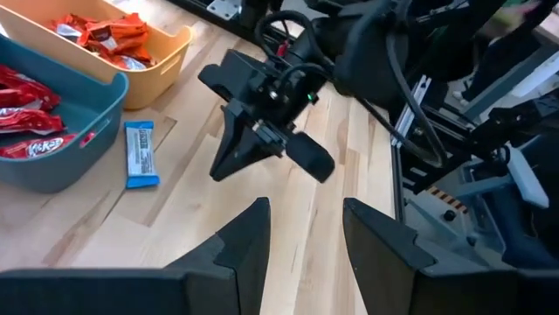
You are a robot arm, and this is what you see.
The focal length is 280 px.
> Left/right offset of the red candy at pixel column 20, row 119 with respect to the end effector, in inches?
Should be 11.1 inches left.
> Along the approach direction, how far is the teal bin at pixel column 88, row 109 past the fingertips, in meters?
That'd be 0.248 meters.
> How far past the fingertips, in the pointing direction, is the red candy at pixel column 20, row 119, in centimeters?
19.1 centimeters.
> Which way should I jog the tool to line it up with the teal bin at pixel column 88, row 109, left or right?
Easy: left.
